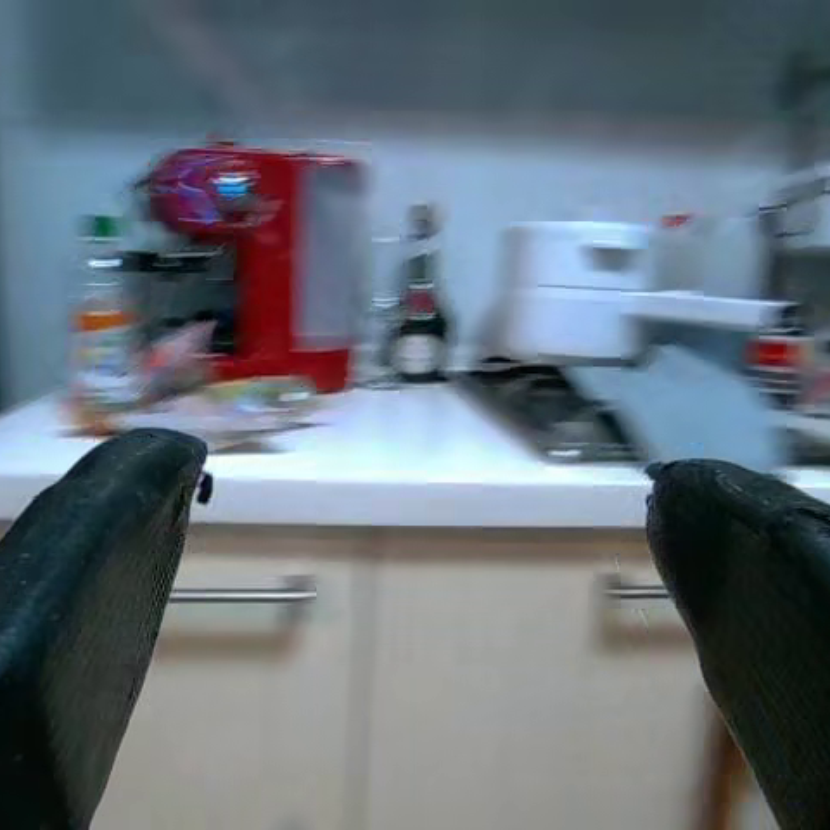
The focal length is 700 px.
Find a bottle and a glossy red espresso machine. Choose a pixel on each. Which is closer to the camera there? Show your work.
Bottle: pixel (419, 338), depth ~ 92.0 cm
Glossy red espresso machine: pixel (280, 215), depth ~ 79.3 cm
Depths: 79.3 < 92.0
Closer: glossy red espresso machine
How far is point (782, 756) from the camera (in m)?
0.072
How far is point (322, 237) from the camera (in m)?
0.807
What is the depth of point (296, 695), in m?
0.524
